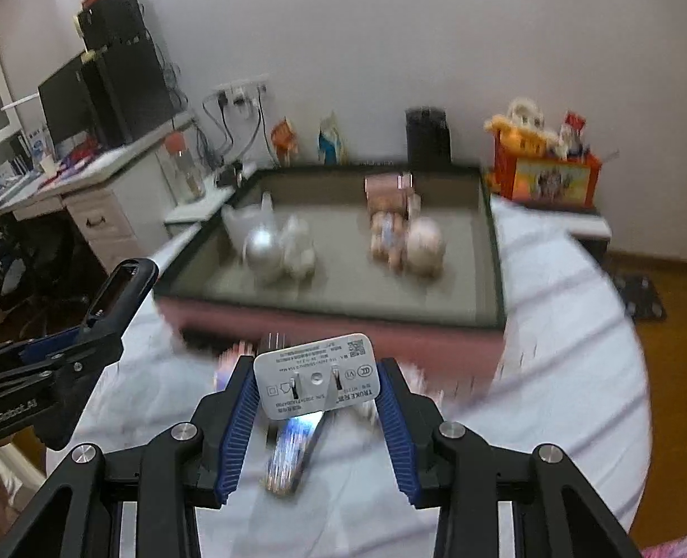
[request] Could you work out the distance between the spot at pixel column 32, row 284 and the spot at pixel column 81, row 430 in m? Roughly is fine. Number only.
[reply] 1.52
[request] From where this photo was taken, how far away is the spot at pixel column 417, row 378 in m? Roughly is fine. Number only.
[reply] 0.21
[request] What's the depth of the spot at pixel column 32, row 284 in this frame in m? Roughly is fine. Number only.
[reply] 1.12
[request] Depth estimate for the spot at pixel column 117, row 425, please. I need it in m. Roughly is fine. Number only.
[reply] 0.22
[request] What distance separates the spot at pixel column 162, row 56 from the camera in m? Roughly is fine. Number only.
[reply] 1.02
